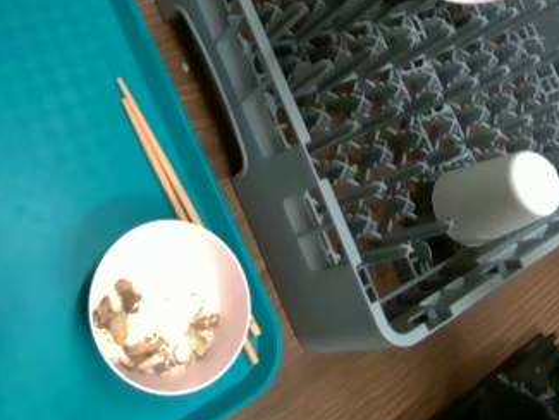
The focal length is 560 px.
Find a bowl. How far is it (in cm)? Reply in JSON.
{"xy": [174, 260], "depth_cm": 42.7}
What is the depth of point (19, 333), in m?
0.388
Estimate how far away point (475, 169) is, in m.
0.493
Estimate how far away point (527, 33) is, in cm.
67.6
